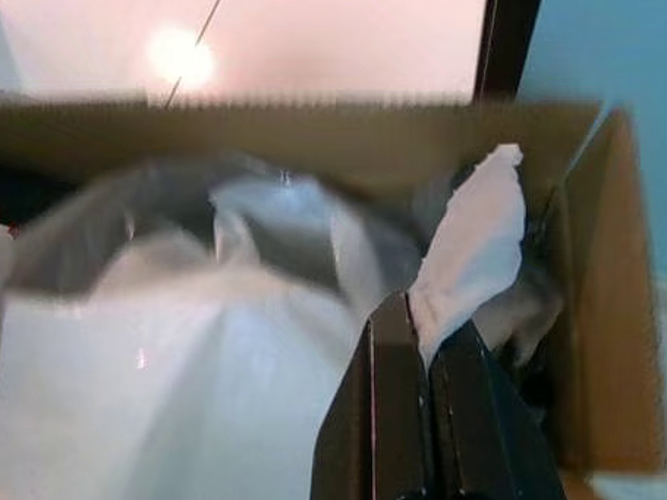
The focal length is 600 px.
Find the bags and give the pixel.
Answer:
(154, 373)

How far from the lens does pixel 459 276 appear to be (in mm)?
86

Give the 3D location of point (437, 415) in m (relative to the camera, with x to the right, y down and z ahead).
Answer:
(0.013, 0.021, 0.074)

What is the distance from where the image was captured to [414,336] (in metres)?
0.084

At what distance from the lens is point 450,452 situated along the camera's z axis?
0.225 feet

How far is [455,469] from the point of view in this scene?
0.067 m

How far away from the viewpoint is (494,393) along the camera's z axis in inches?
2.94

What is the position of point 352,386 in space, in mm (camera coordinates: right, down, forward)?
(3, 18, 79)

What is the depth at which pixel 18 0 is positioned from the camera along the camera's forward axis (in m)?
0.956

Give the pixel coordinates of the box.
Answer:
[610, 314]

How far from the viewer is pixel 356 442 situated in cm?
7.1

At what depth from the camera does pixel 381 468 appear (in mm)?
68
